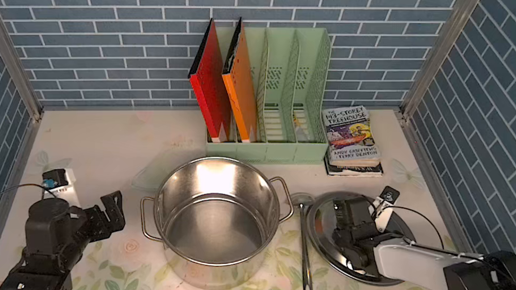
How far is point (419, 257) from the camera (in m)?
0.576
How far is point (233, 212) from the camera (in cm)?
96.8
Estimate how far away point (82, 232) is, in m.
0.655
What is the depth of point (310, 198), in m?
0.995
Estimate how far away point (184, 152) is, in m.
1.131
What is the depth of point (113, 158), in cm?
110.6
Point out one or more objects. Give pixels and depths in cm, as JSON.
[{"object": "red file folder", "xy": [206, 74], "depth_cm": 90.2}, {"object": "treehouse paperback book", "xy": [351, 143], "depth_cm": 108.7}, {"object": "orange file folder", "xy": [236, 72], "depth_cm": 90.5}, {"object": "dark book underneath", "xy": [377, 168], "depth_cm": 106.7}]
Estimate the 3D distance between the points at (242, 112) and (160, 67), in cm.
33.3
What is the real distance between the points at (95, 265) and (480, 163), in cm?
95.5
